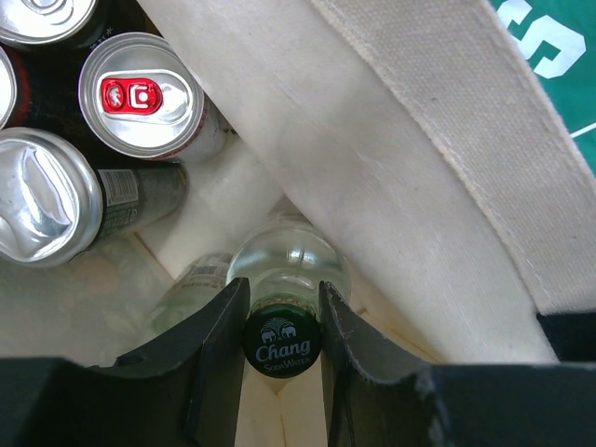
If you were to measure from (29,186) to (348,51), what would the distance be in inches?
5.19

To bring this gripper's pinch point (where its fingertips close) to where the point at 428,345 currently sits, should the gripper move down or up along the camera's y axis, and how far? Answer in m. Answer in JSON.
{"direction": "down", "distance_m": 0.023}

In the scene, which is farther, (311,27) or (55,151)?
(55,151)

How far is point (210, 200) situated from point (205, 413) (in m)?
0.232

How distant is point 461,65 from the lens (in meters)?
0.074

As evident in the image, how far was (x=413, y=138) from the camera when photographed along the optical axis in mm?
93

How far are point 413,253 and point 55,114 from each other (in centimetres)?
16.8

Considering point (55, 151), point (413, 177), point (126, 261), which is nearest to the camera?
point (413, 177)

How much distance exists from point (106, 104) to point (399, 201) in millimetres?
127

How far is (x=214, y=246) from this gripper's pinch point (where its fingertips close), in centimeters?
16.3

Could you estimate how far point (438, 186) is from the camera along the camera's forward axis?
0.330ft

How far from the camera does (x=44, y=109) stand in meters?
0.161

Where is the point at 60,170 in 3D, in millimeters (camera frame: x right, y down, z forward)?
(-95, -22, 140)

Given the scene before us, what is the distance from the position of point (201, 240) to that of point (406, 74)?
0.802 feet

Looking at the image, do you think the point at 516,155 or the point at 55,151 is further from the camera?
the point at 55,151

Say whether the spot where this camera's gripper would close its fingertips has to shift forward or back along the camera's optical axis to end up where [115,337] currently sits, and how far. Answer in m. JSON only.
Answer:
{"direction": "forward", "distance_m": 0.060}

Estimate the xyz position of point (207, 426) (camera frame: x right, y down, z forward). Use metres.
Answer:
(-0.021, 0.042, 0.076)

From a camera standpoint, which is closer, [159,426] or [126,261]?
[159,426]

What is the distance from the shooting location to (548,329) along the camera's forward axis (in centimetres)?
10.6

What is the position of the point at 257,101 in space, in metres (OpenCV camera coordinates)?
(-0.014, -0.039, 0.112)

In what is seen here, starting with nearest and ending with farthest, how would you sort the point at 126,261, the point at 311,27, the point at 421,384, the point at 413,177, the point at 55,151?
the point at 421,384, the point at 311,27, the point at 413,177, the point at 55,151, the point at 126,261

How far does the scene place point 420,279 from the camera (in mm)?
125

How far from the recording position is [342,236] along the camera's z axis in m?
0.139

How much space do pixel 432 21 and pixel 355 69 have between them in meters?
0.020

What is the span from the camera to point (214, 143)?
246 mm

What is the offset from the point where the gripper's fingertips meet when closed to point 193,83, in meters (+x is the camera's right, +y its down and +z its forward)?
(-0.039, -0.086, 0.006)

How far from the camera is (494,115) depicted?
79mm
